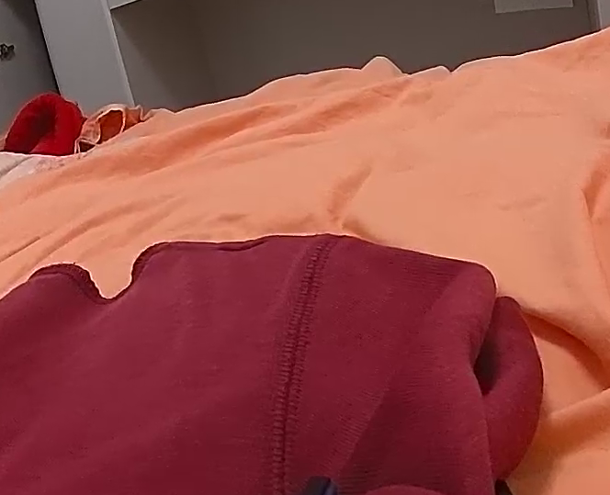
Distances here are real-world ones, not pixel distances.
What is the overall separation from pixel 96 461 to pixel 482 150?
1.076ft

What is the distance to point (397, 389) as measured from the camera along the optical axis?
15.0cm

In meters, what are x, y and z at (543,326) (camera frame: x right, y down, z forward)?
(0.090, 0.029, 0.244)

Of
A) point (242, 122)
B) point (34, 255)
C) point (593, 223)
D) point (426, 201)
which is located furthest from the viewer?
point (242, 122)

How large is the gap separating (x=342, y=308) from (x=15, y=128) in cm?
138.8

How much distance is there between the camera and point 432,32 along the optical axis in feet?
7.22

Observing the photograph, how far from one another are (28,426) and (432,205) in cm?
23.6

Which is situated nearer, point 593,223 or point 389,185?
point 593,223

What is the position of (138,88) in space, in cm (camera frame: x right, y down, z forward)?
(-53.7, -51.1, 209.2)

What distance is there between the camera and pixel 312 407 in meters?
0.17

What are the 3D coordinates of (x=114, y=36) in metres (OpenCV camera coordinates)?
(-0.607, -0.666, 2.010)

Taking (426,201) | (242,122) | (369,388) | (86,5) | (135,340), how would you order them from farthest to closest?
(86,5) > (242,122) > (426,201) > (135,340) > (369,388)

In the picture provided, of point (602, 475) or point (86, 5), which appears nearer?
point (602, 475)

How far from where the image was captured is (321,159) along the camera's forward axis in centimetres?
49.6

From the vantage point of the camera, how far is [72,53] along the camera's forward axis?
6.802 feet

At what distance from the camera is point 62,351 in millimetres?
237

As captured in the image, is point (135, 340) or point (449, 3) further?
point (449, 3)

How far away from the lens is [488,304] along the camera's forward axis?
0.18m

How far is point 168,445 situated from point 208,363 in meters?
0.03

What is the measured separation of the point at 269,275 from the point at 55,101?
1323mm

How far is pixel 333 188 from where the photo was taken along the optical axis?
0.43 m

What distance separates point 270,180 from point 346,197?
0.08 m

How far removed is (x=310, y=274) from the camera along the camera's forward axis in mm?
215
